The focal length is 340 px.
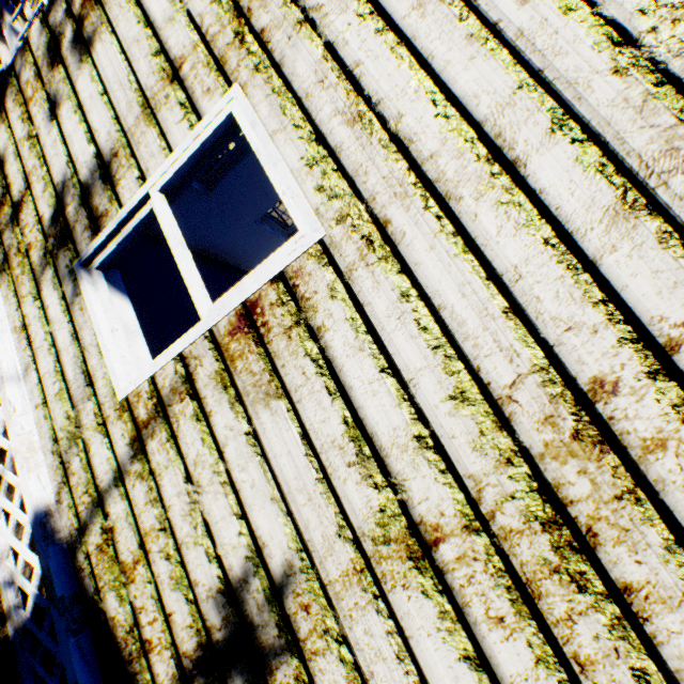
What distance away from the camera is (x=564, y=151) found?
1.19 m

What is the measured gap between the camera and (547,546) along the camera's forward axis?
115 centimetres

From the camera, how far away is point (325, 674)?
144 centimetres

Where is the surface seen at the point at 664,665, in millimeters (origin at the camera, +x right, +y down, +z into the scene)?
(956, 959, 1015)

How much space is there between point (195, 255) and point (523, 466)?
18.0ft

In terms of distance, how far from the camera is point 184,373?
186cm

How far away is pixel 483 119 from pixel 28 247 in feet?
10.4

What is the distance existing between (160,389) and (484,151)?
1953 mm

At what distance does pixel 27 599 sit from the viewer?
2.69 metres

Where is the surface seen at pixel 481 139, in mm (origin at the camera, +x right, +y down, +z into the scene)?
(530, -770, 1301)

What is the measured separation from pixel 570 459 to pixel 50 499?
9.75ft

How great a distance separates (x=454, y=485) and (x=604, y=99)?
1.43 metres

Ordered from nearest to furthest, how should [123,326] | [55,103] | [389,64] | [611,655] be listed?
[611,655]
[389,64]
[123,326]
[55,103]

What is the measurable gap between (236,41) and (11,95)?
239 centimetres

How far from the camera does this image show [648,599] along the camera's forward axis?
1.04m

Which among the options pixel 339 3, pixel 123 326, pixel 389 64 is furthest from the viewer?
pixel 123 326

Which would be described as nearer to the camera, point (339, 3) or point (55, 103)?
point (339, 3)

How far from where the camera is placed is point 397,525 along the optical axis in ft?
4.44

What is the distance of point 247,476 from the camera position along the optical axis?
1656mm

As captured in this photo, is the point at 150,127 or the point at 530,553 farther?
the point at 150,127

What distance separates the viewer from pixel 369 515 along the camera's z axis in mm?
1401

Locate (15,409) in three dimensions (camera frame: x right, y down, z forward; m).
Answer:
(-2.25, 0.47, 2.36)

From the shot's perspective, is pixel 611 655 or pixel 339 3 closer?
pixel 611 655
